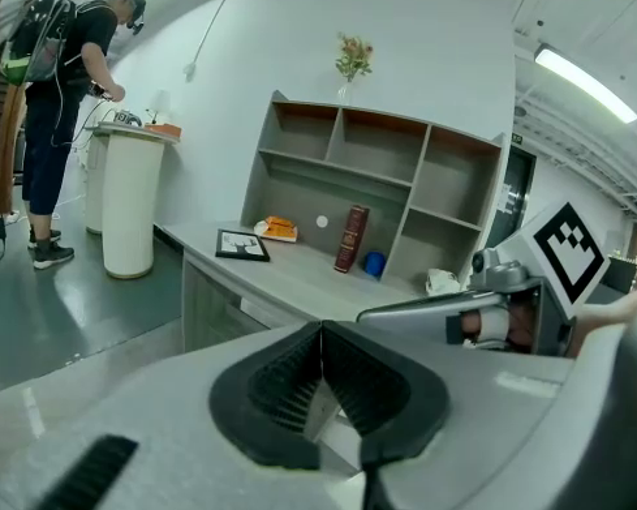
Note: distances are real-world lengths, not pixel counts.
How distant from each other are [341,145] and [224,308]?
2.902 ft

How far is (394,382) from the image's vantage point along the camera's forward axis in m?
0.062

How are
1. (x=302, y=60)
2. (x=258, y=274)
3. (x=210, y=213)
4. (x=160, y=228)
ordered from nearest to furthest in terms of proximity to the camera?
(x=258, y=274) → (x=302, y=60) → (x=210, y=213) → (x=160, y=228)

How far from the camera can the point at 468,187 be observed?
583 mm

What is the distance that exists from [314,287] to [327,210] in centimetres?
39.9

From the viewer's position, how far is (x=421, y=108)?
573mm

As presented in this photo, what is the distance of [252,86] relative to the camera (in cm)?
79.1

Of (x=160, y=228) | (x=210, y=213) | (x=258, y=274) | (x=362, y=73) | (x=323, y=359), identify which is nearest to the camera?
(x=323, y=359)

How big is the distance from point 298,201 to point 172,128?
3.061 ft

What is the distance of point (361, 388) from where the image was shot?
8.1cm

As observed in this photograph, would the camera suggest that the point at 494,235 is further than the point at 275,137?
No

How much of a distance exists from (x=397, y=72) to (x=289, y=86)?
50.0cm

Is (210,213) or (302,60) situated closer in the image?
(302,60)

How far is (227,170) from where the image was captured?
942 millimetres

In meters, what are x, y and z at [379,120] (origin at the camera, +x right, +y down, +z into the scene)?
(0.221, -0.469, 0.581)

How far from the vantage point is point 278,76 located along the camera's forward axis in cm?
73.3

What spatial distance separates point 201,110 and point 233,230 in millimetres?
939

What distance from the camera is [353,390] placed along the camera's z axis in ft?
0.283

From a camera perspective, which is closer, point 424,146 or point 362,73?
point 424,146

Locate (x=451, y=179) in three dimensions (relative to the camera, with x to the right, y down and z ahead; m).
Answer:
(0.484, -0.261, 0.599)

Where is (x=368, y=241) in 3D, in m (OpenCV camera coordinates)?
(0.196, -0.050, 0.762)

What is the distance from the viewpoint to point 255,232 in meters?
0.749

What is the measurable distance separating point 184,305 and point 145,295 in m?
0.347
